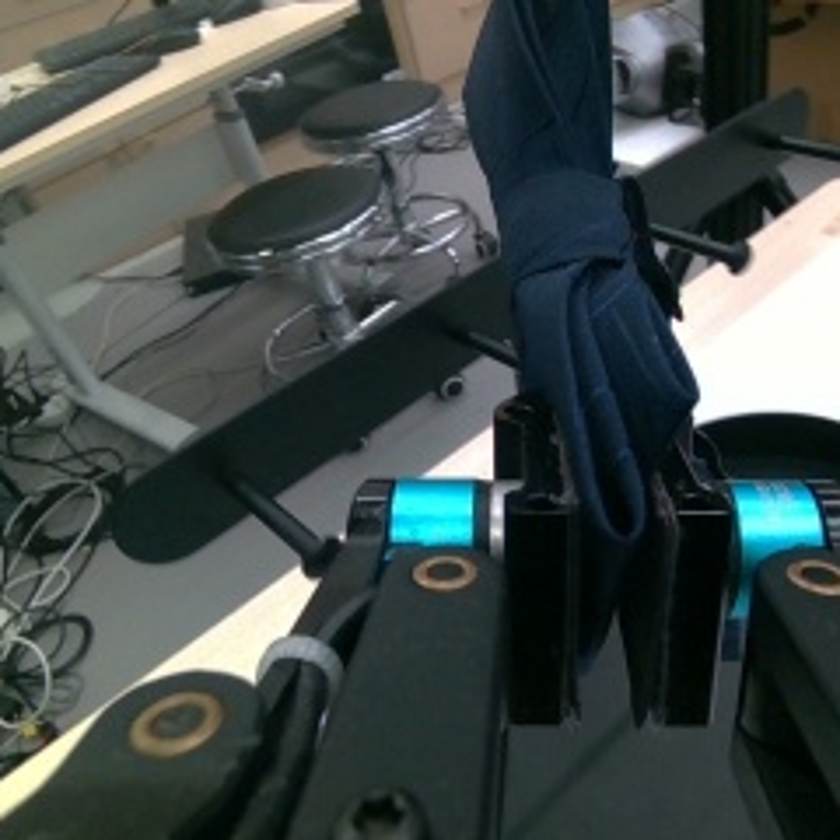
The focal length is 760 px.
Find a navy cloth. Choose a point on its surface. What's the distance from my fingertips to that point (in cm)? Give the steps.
Where the fingertips would meet: at (576, 470), depth ≈ 11.4 cm
Navy cloth: at (607, 369), depth ≈ 9.3 cm
Forward = object depth - fingertip depth = 9.3 - 11.4 = -2.1 cm
Right of the fingertips ≈ 0.2 cm
Down from the fingertips ≈ -1.4 cm
Total distance = √(forward² + right² + down²) = √((-2.1)² + 0.2² + (-1.4)²) = 2.5 cm
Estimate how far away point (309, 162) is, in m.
2.203
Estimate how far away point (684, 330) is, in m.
0.497
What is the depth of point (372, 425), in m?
0.186
